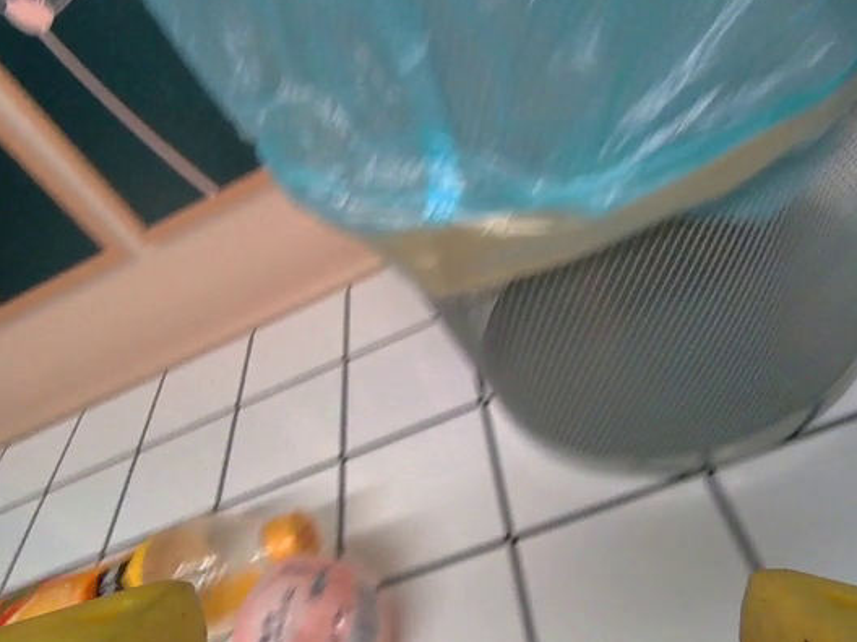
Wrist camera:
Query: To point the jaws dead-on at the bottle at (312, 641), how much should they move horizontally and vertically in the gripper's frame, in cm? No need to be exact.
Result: Left: 6 centimeters; down: 14 centimeters
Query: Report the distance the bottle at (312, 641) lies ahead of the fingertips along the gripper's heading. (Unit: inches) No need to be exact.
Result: 5 inches
